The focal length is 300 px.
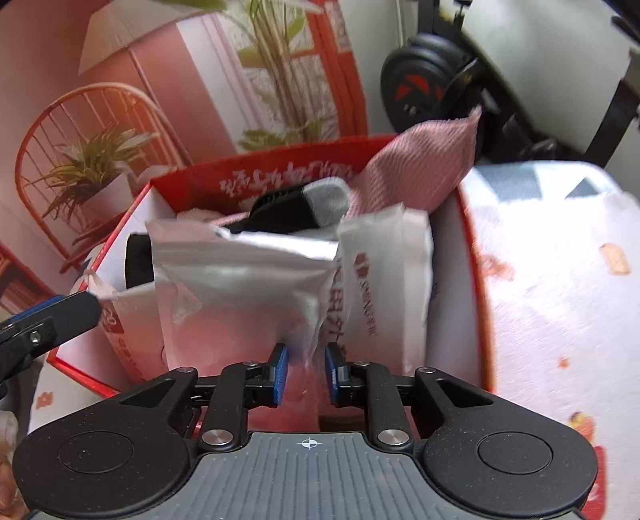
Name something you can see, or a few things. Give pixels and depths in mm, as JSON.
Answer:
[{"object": "white printed packet", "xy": [383, 288], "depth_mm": 144}, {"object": "red box", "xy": [475, 280], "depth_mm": 140}]

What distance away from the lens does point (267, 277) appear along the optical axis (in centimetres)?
15.2

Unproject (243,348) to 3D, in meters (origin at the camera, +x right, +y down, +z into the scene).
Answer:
(-0.037, 0.039, 0.167)

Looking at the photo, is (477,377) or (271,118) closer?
(477,377)

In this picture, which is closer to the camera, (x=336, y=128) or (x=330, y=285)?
(x=330, y=285)

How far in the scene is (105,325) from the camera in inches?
7.84

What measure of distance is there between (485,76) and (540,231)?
62.9 centimetres

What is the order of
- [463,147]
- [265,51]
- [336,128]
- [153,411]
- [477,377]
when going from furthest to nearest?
[336,128] → [265,51] → [463,147] → [477,377] → [153,411]

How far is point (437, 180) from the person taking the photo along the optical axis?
0.538 ft

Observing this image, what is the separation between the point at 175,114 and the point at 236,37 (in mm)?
232

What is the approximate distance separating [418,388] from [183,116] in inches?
28.67

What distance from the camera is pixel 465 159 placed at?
0.148 m

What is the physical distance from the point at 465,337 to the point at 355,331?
59 mm

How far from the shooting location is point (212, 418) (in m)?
0.063

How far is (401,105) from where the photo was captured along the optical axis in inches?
37.53

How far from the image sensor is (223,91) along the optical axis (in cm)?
58.4

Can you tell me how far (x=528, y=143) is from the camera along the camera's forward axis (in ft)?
1.430

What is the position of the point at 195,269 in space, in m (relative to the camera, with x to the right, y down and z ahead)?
(-0.063, -0.006, 0.159)
